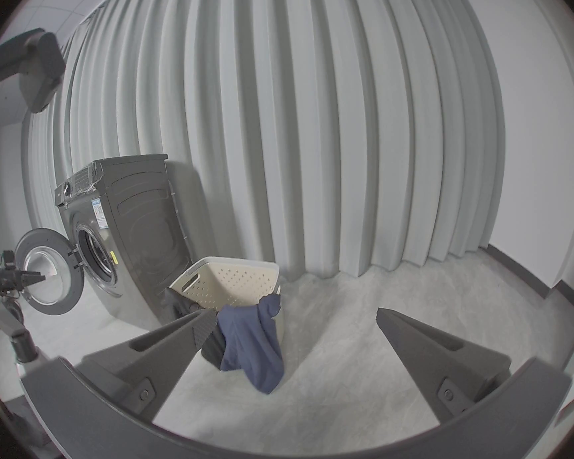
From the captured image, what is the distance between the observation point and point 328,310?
2.680 feet

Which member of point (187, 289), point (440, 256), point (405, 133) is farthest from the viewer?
point (440, 256)

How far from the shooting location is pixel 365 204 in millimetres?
833

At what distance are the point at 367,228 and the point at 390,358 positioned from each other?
2.133 ft

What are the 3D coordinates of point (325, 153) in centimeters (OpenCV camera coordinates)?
(18.4, -36.5, 76.7)

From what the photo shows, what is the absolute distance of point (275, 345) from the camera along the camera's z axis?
0.464 m

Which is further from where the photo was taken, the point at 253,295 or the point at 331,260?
the point at 331,260

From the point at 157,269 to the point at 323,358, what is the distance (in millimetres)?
807

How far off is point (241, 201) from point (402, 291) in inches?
40.57

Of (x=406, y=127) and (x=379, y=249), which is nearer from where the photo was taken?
(x=406, y=127)

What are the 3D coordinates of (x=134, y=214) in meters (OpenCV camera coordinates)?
(-0.616, -0.056, 0.560)

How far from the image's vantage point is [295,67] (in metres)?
0.655

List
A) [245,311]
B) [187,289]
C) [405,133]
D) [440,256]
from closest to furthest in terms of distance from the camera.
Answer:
[245,311] < [187,289] < [405,133] < [440,256]

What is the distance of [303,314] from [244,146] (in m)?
0.868

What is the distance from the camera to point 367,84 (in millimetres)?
632

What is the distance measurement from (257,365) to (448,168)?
1.314 m

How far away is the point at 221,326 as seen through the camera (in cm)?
42.8

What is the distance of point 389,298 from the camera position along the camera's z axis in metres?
0.810

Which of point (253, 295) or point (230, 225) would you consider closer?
point (253, 295)

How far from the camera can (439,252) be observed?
94.3 centimetres

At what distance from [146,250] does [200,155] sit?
0.515m

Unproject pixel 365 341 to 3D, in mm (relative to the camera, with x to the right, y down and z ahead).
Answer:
(330, 481, 622)

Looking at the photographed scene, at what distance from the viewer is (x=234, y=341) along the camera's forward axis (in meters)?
0.430
